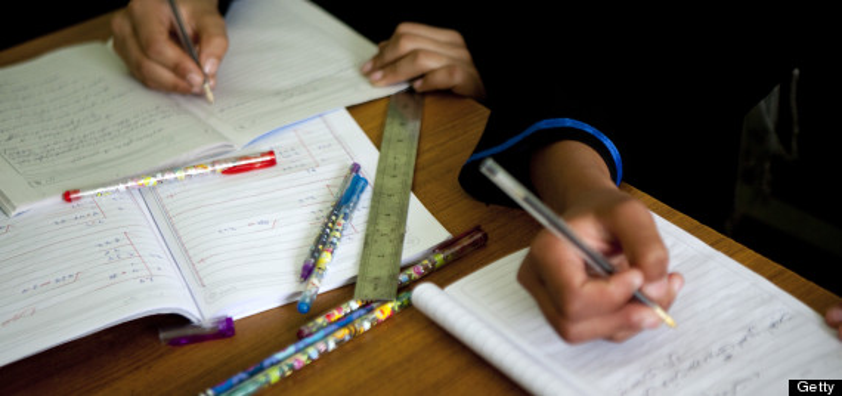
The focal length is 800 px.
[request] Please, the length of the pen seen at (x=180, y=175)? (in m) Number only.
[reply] 0.148
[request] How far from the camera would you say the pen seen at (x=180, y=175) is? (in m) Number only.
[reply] 0.544
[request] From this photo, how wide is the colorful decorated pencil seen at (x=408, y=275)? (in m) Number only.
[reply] 0.009
